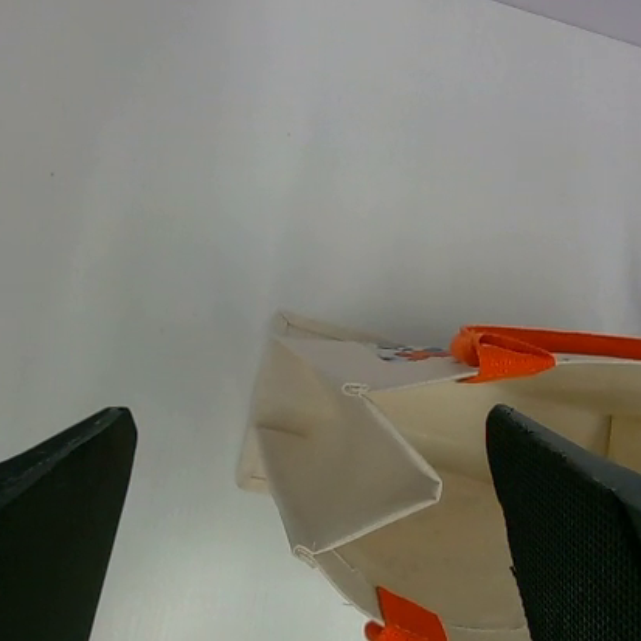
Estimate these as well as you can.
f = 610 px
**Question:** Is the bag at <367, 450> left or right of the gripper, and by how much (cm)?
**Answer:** 3 cm right, roughly.

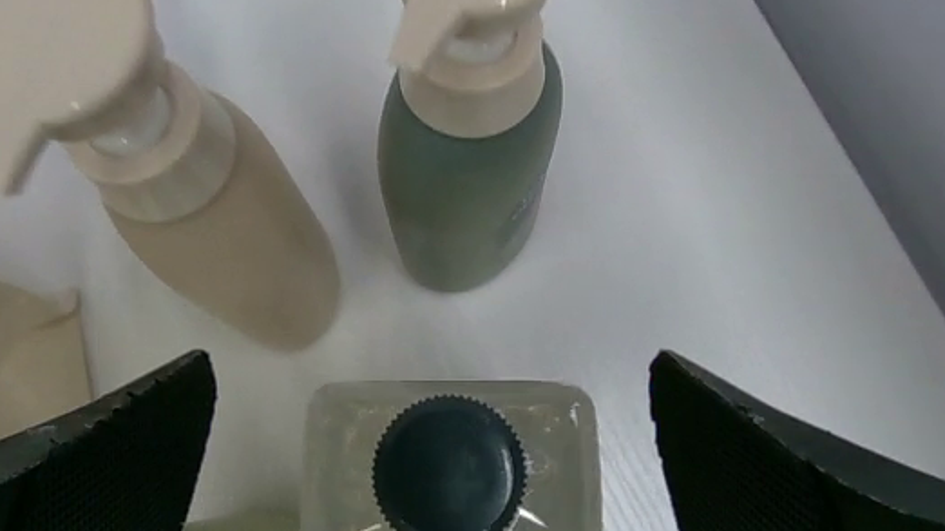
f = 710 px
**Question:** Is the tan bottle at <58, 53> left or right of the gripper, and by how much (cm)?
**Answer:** 8 cm left, roughly.

